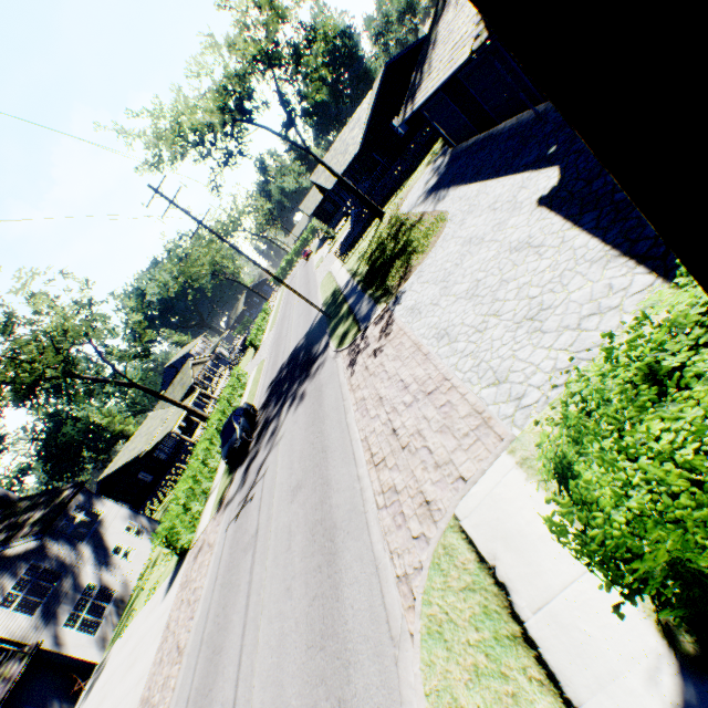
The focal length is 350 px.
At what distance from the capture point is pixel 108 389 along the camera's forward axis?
75.7 m

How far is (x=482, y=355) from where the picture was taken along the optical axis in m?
8.00

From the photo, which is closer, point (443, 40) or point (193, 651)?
point (193, 651)

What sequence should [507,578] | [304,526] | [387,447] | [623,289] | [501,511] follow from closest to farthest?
[507,578] < [501,511] < [623,289] < [387,447] < [304,526]

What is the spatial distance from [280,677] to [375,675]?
3.03 metres

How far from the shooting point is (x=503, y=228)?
35.0 ft

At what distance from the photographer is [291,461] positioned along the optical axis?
1385 cm

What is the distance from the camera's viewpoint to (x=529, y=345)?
23.0 feet

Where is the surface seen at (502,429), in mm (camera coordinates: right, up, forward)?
(2661, -1355, 6332)

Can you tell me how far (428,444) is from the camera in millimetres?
7672

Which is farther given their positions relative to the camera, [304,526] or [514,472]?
[304,526]

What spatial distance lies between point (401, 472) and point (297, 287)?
49516 mm

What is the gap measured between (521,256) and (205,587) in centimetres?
1588

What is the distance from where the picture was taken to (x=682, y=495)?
86.2 inches

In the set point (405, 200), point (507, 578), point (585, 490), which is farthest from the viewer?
point (405, 200)

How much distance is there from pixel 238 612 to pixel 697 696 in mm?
10774

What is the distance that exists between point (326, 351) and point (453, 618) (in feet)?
48.9

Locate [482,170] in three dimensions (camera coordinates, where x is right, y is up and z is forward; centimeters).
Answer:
(555, 788, 1524)

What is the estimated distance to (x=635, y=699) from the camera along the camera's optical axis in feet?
10.5

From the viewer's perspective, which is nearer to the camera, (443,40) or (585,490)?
(585,490)

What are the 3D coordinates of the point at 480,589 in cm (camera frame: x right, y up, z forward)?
(176, -327, 492)

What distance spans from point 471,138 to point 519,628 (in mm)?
22423

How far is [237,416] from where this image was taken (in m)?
22.2
